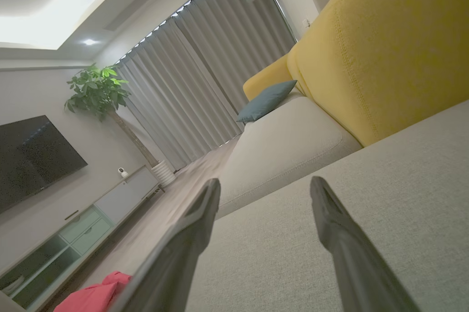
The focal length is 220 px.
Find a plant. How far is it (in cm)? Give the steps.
Pixel: (99, 90)
Endpoints: (69, 110), (119, 78)
Size in the image = √((119 − 69)² + (110 − 78)²) = 59 px
Real size ≈ 77.9 cm
Depth = focal length × real size ÷ size in the image = 220 × 77.9 ÷ 59 = 290.5 cm
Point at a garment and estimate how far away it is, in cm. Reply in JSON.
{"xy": [94, 296], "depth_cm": 40.0}
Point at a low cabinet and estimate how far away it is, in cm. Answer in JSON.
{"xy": [75, 230], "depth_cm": 199.0}
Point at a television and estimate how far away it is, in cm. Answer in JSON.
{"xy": [16, 162], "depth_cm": 201.2}
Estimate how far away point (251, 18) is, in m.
3.286
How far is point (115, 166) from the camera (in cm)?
310.3
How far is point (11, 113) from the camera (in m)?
2.221
